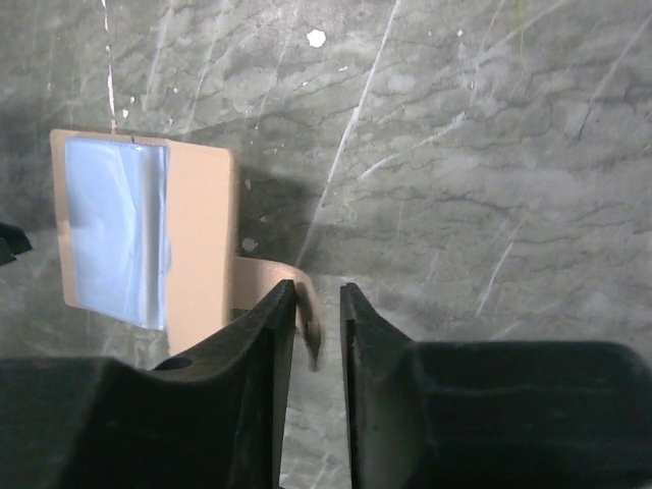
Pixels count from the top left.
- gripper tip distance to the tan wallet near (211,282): 5 cm
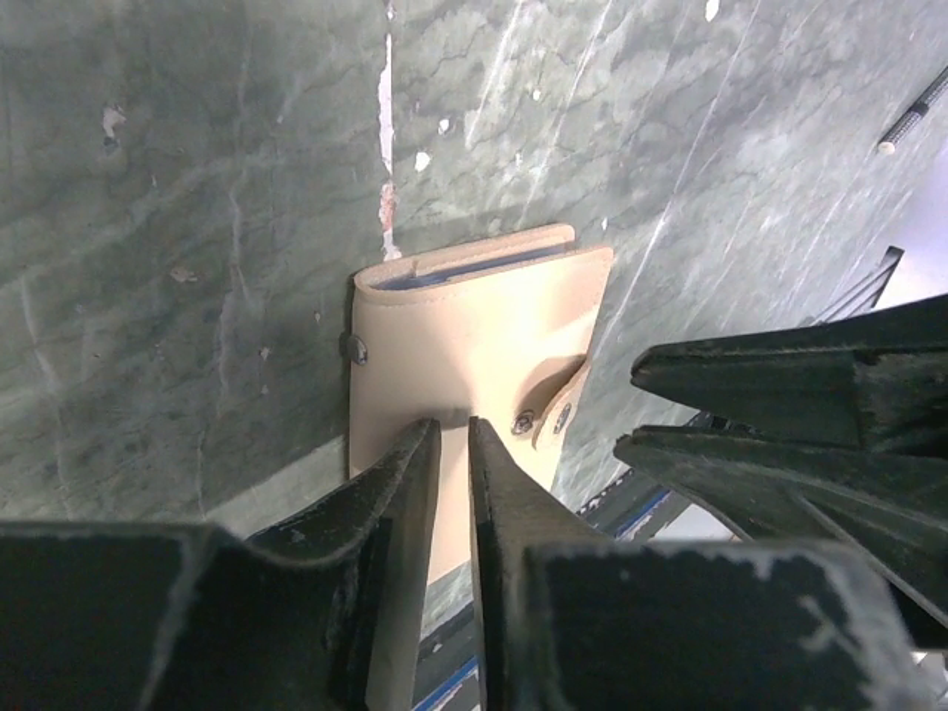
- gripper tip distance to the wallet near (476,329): 3 cm
